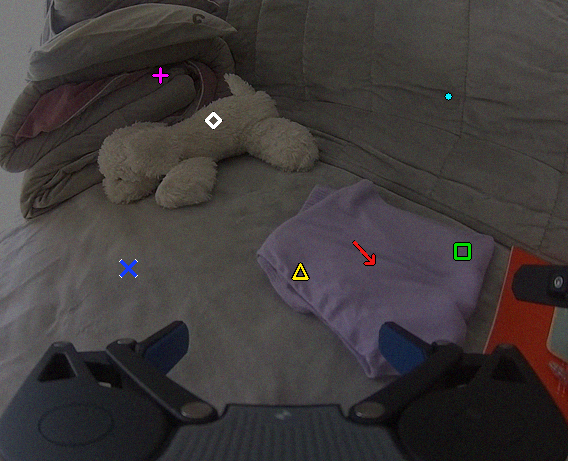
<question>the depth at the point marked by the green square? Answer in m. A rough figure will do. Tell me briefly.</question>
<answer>Somewhere near 0.23 metres.</answer>
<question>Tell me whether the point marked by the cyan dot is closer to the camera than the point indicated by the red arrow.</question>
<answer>Nope</answer>
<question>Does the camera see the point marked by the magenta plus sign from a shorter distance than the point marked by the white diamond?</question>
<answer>Nope</answer>
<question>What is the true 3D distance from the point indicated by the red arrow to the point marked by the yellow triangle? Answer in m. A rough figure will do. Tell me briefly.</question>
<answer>~0.06 metres</answer>
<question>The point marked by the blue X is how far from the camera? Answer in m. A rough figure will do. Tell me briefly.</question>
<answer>Maybe 0.27 metres.</answer>
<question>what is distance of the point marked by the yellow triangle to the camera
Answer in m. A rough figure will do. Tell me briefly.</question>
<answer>Close to 0.23 metres.</answer>
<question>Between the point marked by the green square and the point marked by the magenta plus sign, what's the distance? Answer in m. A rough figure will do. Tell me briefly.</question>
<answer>0.61 metres or so.</answer>
